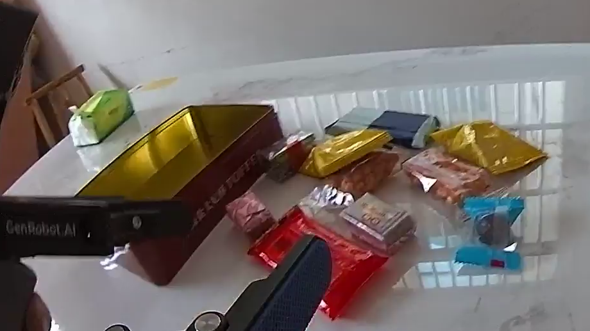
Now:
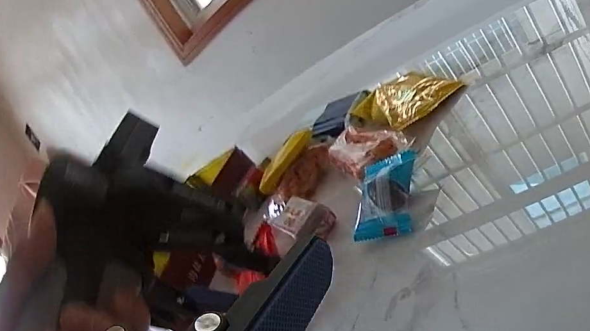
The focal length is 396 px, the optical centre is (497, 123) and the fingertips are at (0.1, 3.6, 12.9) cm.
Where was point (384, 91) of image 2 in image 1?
[474, 132]
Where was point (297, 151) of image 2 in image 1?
[369, 149]
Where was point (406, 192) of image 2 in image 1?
[511, 232]
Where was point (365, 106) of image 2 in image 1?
[444, 135]
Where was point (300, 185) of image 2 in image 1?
[366, 183]
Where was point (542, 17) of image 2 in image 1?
out of view
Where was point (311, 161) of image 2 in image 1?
[380, 163]
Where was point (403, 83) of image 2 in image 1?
[493, 132]
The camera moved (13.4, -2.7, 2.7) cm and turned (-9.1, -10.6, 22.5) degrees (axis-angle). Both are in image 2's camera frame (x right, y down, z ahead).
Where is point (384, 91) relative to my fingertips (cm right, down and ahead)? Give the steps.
Same point in image 1: (474, 132)
Lens distortion: small
With the camera's turn undone = (474, 132) rotated by (9.1, 10.6, -22.5) degrees = (539, 64)
Shift in x = 539 - 384 = 155 px
Pixels from centre = 539 - 497 = 42 px
Depth = (focal length * move right - pixels from centre * move ahead) / shift = (396 * 13.4 - 42 * 2.7) / 155 = (5306.4 - 113.4) / 155 = 5193 / 155 = 33.5 cm
Right of the camera: about -9.8 cm
Down from the camera: about -2.7 cm
From the fingertips = (right, down, depth) - fingertips = (-9.8, -2.7, 33.5) - (0.1, 3.6, 12.9) = (-9.9, -6.3, 20.6) cm
If I closed now, would that point be between the fingertips? no
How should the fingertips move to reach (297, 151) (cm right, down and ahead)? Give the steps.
Same point in image 1: (369, 149)
Lens distortion: too large to triangulate
Estimated depth: about 31.8 cm
Right of the camera: about -17.6 cm
Down from the camera: about 2.5 cm
From the fingertips = (right, down, depth) - fingertips = (-17.6, 2.5, 31.8) - (0.1, 3.6, 12.9) = (-17.7, -1.1, 18.9) cm
If I closed now, would that point be between the fingertips? no
